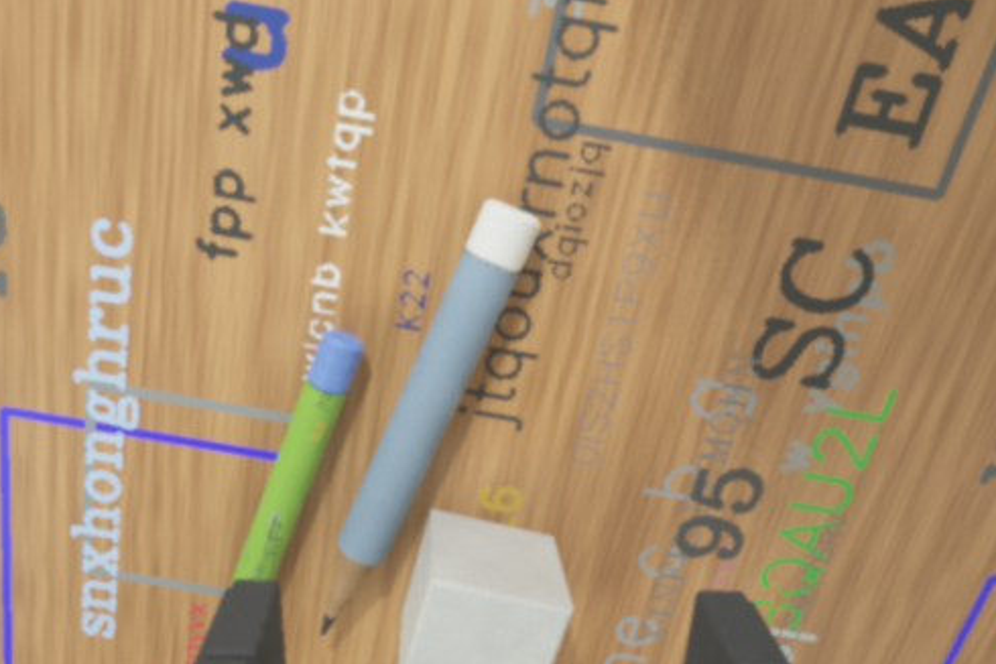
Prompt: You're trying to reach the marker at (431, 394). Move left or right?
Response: left

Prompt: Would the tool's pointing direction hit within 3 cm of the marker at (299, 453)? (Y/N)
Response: N

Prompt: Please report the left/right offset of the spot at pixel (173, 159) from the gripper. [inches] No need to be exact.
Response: left by 3 in

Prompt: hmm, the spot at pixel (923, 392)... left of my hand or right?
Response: right

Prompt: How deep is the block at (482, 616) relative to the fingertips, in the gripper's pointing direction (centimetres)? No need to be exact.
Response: around 3 cm

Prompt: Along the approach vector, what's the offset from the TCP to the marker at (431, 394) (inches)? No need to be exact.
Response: around 2 in

